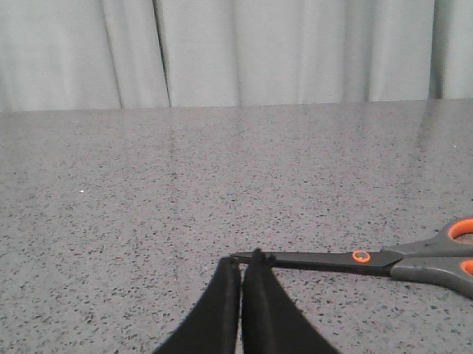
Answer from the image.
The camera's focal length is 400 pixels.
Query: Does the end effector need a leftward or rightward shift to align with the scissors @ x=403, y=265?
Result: right
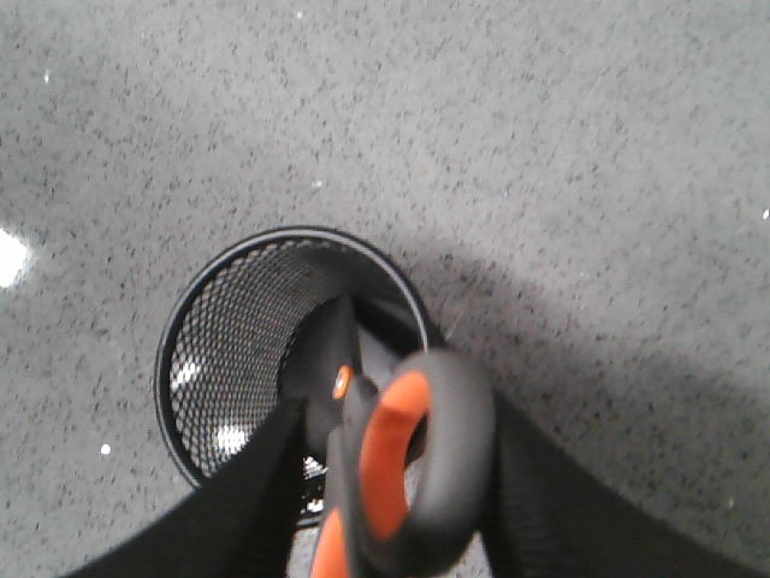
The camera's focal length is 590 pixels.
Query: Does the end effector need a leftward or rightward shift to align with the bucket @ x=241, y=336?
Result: left
